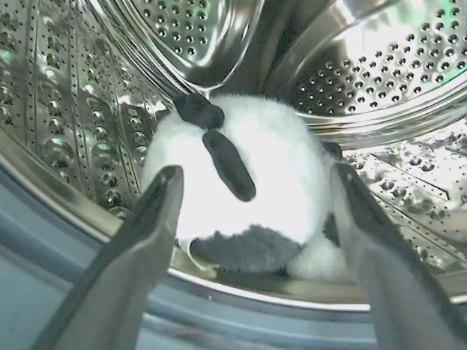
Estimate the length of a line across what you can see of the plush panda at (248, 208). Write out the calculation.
Real span ≈ 12.5 cm
Edges: (242, 272), (260, 97)
Span in the image = sqrt((260 - 242)^2 + (272 - 97)^2) = 176 px
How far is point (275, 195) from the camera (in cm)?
23.0
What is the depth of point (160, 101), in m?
0.442
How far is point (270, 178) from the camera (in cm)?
23.1
